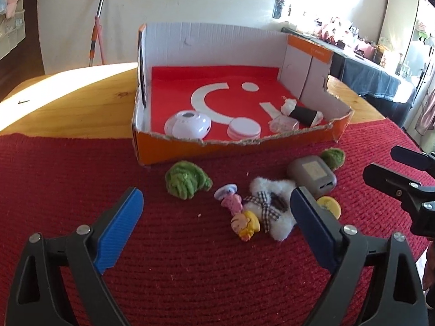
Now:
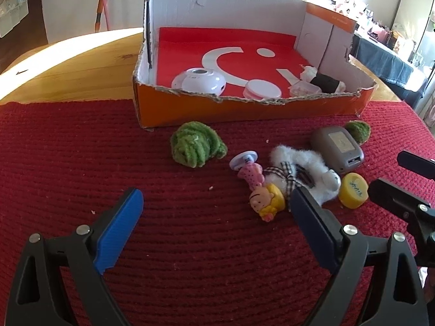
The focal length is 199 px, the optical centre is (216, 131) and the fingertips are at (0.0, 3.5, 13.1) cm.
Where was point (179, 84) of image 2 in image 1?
[171, 128]
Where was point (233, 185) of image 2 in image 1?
[217, 212]
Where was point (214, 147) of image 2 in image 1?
[201, 182]
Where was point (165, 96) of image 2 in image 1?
[159, 142]
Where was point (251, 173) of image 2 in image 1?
[232, 203]
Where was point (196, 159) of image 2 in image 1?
[186, 192]
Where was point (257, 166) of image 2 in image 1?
[237, 196]
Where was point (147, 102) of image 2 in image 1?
[144, 146]
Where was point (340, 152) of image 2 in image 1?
[312, 180]
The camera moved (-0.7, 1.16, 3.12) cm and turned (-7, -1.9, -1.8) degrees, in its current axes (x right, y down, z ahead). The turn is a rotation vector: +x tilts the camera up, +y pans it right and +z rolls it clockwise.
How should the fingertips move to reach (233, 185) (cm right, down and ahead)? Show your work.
Same point in image 1: (217, 212)
Lens distortion: small
With the camera's turn undone = (217, 212) rotated by (7, 1.9, 1.8) degrees = (221, 185)
Parallax in x = 221 − 233 = -12 px
Pixels from centre = 221 − 216 = 5 px
Depth = (focal length × move right − pixels from centre × move ahead) / parallax = (199 × (-0.7) − 5 × 3.12) / (-12) = (-139.3 − 15.6) / (-12) = -154.9 / (-12) = 12.9 cm
Right of the camera = (x − centre x) × depth / focal length = (233 − 216) × 12.9 / 199 = 1.1 cm
Down from the camera = (y − centre y) × depth / focal length = (185 − 131) × 12.9 / 199 = 3.5 cm
From the fingertips = (right, down, depth) − fingertips = (1.1, 3.5, 12.9) − (0.0, 3.5, 13.1) = (1.1, 0.0, -0.2) cm
Would the fingertips close on that exact spot? yes
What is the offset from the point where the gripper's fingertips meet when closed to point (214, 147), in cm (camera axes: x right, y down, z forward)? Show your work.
Same point in image 1: (201, 182)
Lens distortion: small
With the camera's turn undone = (201, 182) rotated by (7, 1.9, 1.8) degrees = (207, 156)
Parallax in y = 156 − 147 = 9 px, too small to triangulate
Depth by eye ≈ 14.1 cm
Right of the camera = (x − centre x) × depth / focal length = (214 − 216) × 14.1 / 199 = -0.1 cm
Down from the camera = (y − centre y) × depth / focal length = (147 − 131) × 14.1 / 199 = 1.1 cm
From the fingertips = (right, down, depth) − fingertips = (-0.1, 1.1, 14.1) − (0.0, 3.5, 13.1) = (-0.1, -2.4, 1.0) cm
Would the fingertips close on that exact spot? no
